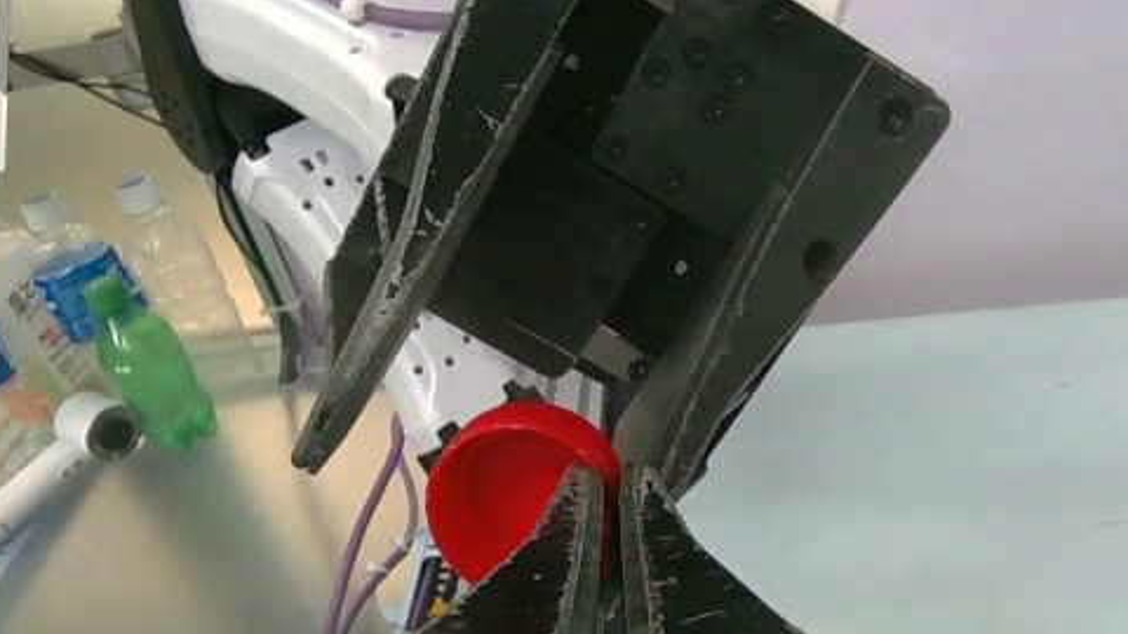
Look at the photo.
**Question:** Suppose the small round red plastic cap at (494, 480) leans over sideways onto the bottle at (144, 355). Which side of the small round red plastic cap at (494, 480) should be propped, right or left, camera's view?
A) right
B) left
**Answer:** B)

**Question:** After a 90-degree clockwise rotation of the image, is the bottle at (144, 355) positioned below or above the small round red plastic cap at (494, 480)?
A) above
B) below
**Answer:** A)

